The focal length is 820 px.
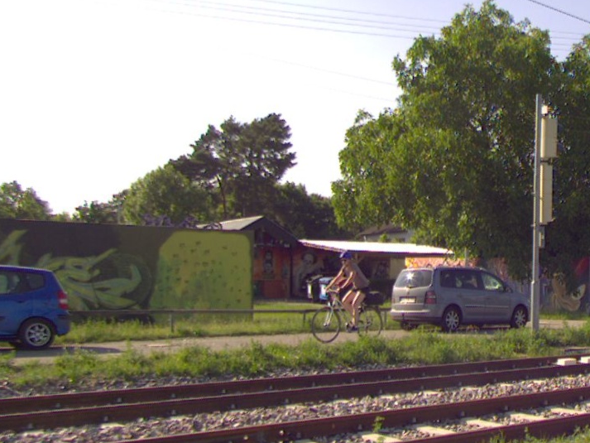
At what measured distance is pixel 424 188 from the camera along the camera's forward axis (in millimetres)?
32817

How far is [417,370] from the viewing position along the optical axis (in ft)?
39.1

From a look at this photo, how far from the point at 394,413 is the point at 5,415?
4.12 meters

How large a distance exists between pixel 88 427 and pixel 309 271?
149 ft

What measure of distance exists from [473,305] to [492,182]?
15.0 meters

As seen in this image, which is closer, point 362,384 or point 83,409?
point 83,409

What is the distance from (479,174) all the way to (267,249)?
77.2 ft

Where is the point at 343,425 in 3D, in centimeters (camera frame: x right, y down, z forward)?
(44, 177, 737)

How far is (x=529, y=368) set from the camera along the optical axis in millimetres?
12973

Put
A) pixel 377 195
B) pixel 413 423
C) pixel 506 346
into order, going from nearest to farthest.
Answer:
pixel 413 423, pixel 506 346, pixel 377 195

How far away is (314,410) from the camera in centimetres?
822

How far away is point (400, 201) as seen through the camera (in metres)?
39.7

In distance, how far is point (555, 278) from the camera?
3503 cm

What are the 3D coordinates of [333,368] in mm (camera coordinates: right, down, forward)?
(560, 2052, 11989)

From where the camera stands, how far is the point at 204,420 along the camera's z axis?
304 inches

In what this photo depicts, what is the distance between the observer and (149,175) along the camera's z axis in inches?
2723

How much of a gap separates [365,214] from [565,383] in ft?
95.7

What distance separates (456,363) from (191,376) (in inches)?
177

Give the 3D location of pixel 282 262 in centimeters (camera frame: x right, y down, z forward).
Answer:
(-66, 256, 5349)

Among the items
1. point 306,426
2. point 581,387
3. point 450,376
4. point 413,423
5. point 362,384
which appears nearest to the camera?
point 306,426

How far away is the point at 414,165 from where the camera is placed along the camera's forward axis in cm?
3380

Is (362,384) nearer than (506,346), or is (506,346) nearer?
(362,384)
